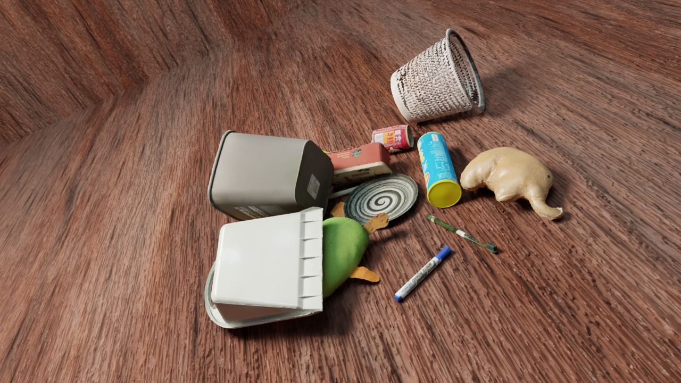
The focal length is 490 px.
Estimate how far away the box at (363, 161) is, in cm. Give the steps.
Opposite edges: (333, 172), (390, 159)
Actual size across the view: about 14.5 cm
Size in the image = sqrt((390 - 333)^2 + (172 - 159)^2) = 58 px
Depth = focal length * actual size / size in the image = 490 * 14.5 / 58 = 122.5 cm
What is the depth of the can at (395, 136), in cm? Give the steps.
Opposite edges: (371, 142), (412, 134)
Actual size across the view: about 11.0 cm
Size in the image = sqrt((412 - 371)^2 + (142 - 134)^2) = 42 px
Depth = focal length * actual size / size in the image = 490 * 11.0 / 42 = 128.3 cm
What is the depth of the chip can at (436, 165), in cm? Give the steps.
Opposite edges: (432, 131), (447, 207)
Actual size across the view: about 17.5 cm
Size in the image = sqrt((447 - 432)^2 + (207 - 131)^2) = 77 px
Depth = focal length * actual size / size in the image = 490 * 17.5 / 77 = 111.4 cm
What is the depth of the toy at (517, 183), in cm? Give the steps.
Opposite edges: (461, 173), (563, 210)
Actual size across the view: about 21.6 cm
Size in the image = sqrt((563 - 461)^2 + (210 - 173)^2) = 109 px
Depth = focal length * actual size / size in the image = 490 * 21.6 / 109 = 97.1 cm
